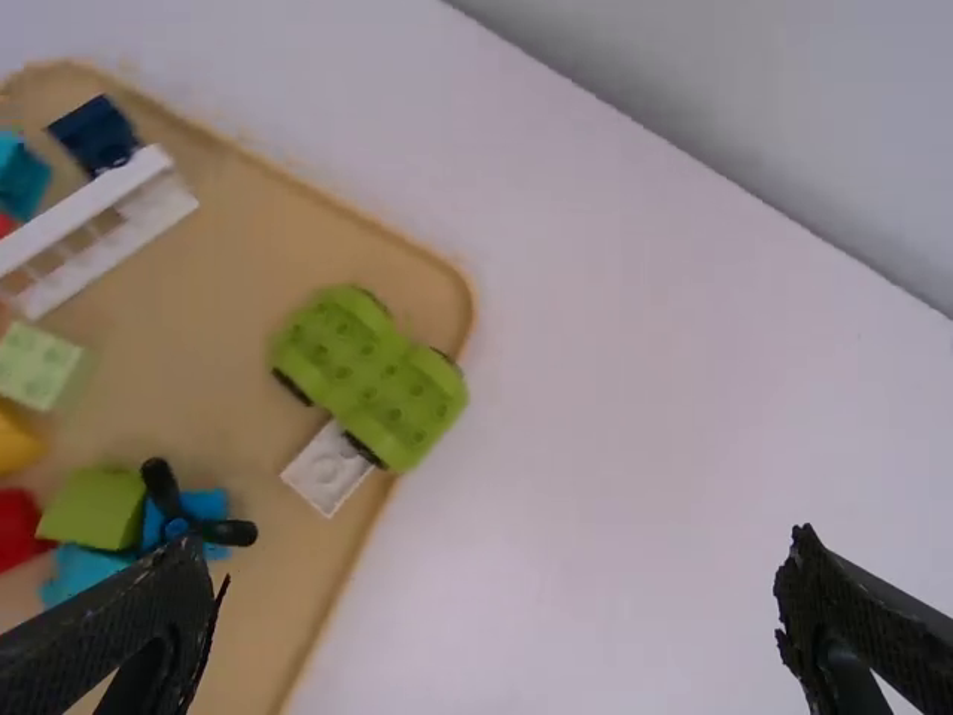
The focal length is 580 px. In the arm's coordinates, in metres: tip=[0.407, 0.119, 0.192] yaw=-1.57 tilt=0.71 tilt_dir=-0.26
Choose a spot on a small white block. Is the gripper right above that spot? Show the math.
Small white block: pixel (326, 468)
Where the gripper would land: (400, 520)
Gap right in the picture ≈ -0.039 m
Gap up in the picture ≈ 0.026 m
Picture right, in the arm's axes = (cos(yaw), sin(yaw)) = (cos(-1.57), sin(-1.57)) = (0.001, -1.000)
Picture up, in the arm's axes = (-sin(yaw), cos(yaw)) = (1.000, 0.001)
Move = gap right · picture right + gap up · picture up = -0.039 · (0.001, -1.000) + 0.026 · (1.000, 0.001) = (0.026, 0.039) m
New position = tip + move = (0.407, 0.119) + (0.026, 0.039) = (0.433, 0.158) m
Length of the move = √(0.026² + 0.039²) = 0.047 m
Lined up (within 0.02 m)? 0.047 ≥ 0.02, so no
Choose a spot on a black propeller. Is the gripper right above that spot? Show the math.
Black propeller: pixel (179, 514)
Where the gripper would land: (400, 520)
Gap right in the picture ≈ -0.101 m
Gap up in the picture ≈ 0.004 m
Picture right, in the arm's axes = (cos(yaw), sin(yaw)) = (cos(-1.57), sin(-1.57)) = (0.001, -1.000)
Picture up, in the arm's axes = (-sin(yaw), cos(yaw)) = (1.000, 0.001)
Move = gap right · picture right + gap up · picture up = -0.101 · (0.001, -1.000) + 0.004 · (1.000, 0.001) = (0.004, 0.101) m
New position = tip + move = (0.407, 0.119) + (0.004, 0.101) = (0.411, 0.220) m
Length of the move = √(0.004² + 0.101²) = 0.101 m
Lined up (within 0.02 m)? 0.101 ≥ 0.02, so no
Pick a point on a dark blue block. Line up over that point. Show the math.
Dark blue block: pixel (97, 134)
Where the gripper would land: (400, 520)
Gap right in the picture ≈ -0.152 m
Gap up in the picture ≈ 0.180 m
Picture right, in the arm's axes = (cos(yaw), sin(yaw)) = (cos(-1.57), sin(-1.57)) = (0.001, -1.000)
Picture up, in the arm's axes = (-sin(yaw), cos(yaw)) = (1.000, 0.001)
Move = gap right · picture right + gap up · picture up = -0.152 · (0.001, -1.000) + 0.180 · (1.000, 0.001) = (0.180, 0.152) m
New position = tip + move = (0.407, 0.119) + (0.180, 0.152) = (0.587, 0.271) m
Length of the move = √(0.180² + 0.152²) = 0.236 m
Lined up already (within 0.02 m)? 0.236 ≥ 0.02, so no
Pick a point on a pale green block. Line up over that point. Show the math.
Pale green block: pixel (37, 367)
Where the gripper would land: (400, 520)
Gap right in the picture ≈ -0.167 m
Gap up in the picture ≈ 0.069 m
Picture right, in the arm's axes = (cos(yaw), sin(yaw)) = (cos(-1.57), sin(-1.57)) = (0.001, -1.000)
Picture up, in the arm's axes = (-sin(yaw), cos(yaw)) = (1.000, 0.001)
Move = gap right · picture right + gap up · picture up = -0.167 · (0.001, -1.000) + 0.069 · (1.000, 0.001) = (0.069, 0.167) m
New position = tip + move = (0.407, 0.119) + (0.069, 0.167) = (0.476, 0.286) m
Length of the move = √(0.069² + 0.167²) = 0.181 m
Lined up already (within 0.02 m)? 0.181 ≥ 0.02, so no
